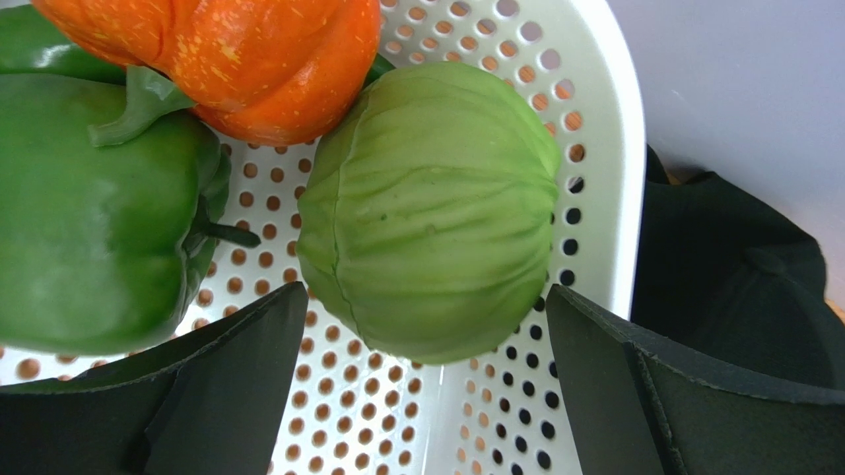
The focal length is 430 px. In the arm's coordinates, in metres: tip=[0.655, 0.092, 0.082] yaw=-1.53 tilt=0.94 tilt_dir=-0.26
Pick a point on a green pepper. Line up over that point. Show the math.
Green pepper: pixel (113, 208)
Going straight down, the gripper lands at: (426, 296)
Offset right in the picture ≈ -0.087 m
Offset up in the picture ≈ 0.026 m
Picture right, in the arm's axes = (cos(yaw), sin(yaw)) = (cos(-1.53), sin(-1.53)) = (0.041, -0.999)
Picture up, in the arm's axes = (-sin(yaw), cos(yaw)) = (0.999, 0.041)
Move = offset right × picture right + offset up × picture up = -0.087 × (0.041, -0.999) + 0.026 × (0.999, 0.041) = (0.022, 0.088) m
Target = tip + move = (0.655, 0.092) + (0.022, 0.088) = (0.677, 0.180) m
Distance to move = √(0.022² + 0.088²) = 0.091 m
Lined up before the move (within 0.02 m)? 0.091 ≥ 0.02, so no
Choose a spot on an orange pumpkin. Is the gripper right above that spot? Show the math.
Orange pumpkin: pixel (268, 58)
Going straight down, the gripper lands at: (426, 296)
Offset right in the picture ≈ -0.054 m
Offset up in the picture ≈ 0.056 m
Picture right, in the arm's axes = (cos(yaw), sin(yaw)) = (cos(-1.53), sin(-1.53)) = (0.041, -0.999)
Picture up, in the arm's axes = (-sin(yaw), cos(yaw)) = (0.999, 0.041)
Move = offset right × picture right + offset up × picture up = -0.054 × (0.041, -0.999) + 0.056 × (0.999, 0.041) = (0.054, 0.056) m
Target = tip + move = (0.655, 0.092) + (0.054, 0.056) = (0.709, 0.148) m
Distance to move = √(0.054² + 0.056²) = 0.078 m
Lined up (within 0.02 m)? 0.078 ≥ 0.02, so no
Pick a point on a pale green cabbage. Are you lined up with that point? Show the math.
Pale green cabbage: pixel (426, 202)
Going straight down, the gripper lands at: (426, 296)
Offset right in the picture ≈ -0.016 m
Offset up in the picture ≈ 0.029 m
Picture right, in the arm's axes = (cos(yaw), sin(yaw)) = (cos(-1.53), sin(-1.53)) = (0.041, -0.999)
Picture up, in the arm's axes = (-sin(yaw), cos(yaw)) = (0.999, 0.041)
Move = offset right × picture right + offset up × picture up = -0.016 × (0.041, -0.999) + 0.029 × (0.999, 0.041) = (0.028, 0.017) m
Target = tip + move = (0.655, 0.092) + (0.028, 0.017) = (0.683, 0.109) m
Distance to move = √(0.028² + 0.017²) = 0.033 m
Lined up (within 0.02 m)? 0.033 ≥ 0.02, so no
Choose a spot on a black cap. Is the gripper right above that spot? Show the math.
Black cap: pixel (731, 272)
Going straight down, the gripper lands at: (426, 296)
Offset right in the picture ≈ 0.135 m
Offset up in the picture ≈ 0.007 m
Picture right, in the arm's axes = (cos(yaw), sin(yaw)) = (cos(-1.53), sin(-1.53)) = (0.041, -0.999)
Picture up, in the arm's axes = (-sin(yaw), cos(yaw)) = (0.999, 0.041)
Move = offset right × picture right + offset up × picture up = 0.135 × (0.041, -0.999) + 0.007 × (0.999, 0.041) = (0.013, -0.135) m
Target = tip + move = (0.655, 0.092) + (0.013, -0.135) = (0.668, -0.043) m
Distance to move = √(0.013² + (-0.135)²) = 0.136 m
Lined up (within 0.02 m)? 0.136 ≥ 0.02, so no
